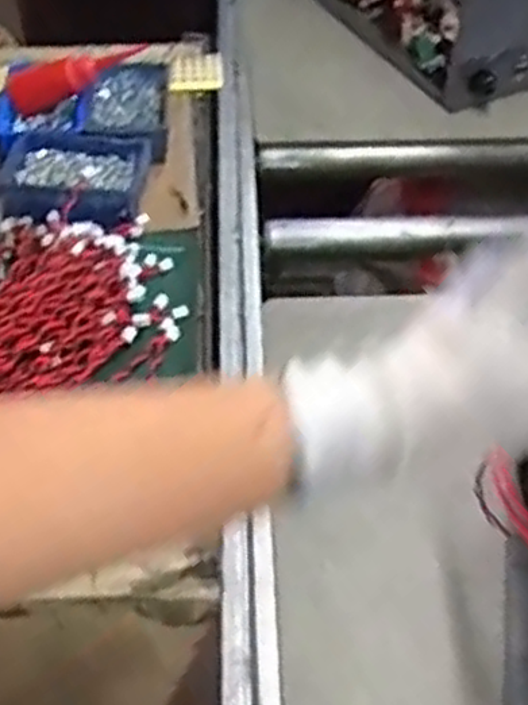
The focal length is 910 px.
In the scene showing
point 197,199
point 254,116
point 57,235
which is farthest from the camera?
point 254,116

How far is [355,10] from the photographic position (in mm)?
1367

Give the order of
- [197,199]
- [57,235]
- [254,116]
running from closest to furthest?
[57,235] < [197,199] < [254,116]

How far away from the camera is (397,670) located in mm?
649

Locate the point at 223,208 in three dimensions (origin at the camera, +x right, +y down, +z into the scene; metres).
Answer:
(-0.045, -0.159, 0.995)

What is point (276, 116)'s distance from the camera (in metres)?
1.19

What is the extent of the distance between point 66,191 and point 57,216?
0.04 metres

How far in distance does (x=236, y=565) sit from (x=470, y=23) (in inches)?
28.75

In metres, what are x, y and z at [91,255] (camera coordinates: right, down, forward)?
(-0.169, -0.094, 0.881)

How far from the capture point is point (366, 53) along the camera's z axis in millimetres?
1388

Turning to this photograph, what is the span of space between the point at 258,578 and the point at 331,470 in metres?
0.37

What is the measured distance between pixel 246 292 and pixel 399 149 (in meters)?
0.38

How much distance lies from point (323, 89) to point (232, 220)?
417mm

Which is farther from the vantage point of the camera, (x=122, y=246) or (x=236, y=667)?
(x=122, y=246)

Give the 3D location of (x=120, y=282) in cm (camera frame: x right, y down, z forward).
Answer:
(-13.6, -6.6, 86.0)

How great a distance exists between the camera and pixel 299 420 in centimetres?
32.5

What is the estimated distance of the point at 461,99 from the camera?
3.715ft

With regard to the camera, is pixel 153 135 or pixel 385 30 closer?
pixel 153 135

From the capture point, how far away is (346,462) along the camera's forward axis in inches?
13.20

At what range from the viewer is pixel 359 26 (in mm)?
1377

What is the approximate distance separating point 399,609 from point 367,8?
97.3 centimetres

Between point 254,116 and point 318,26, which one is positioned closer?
point 254,116

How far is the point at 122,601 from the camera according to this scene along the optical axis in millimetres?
682
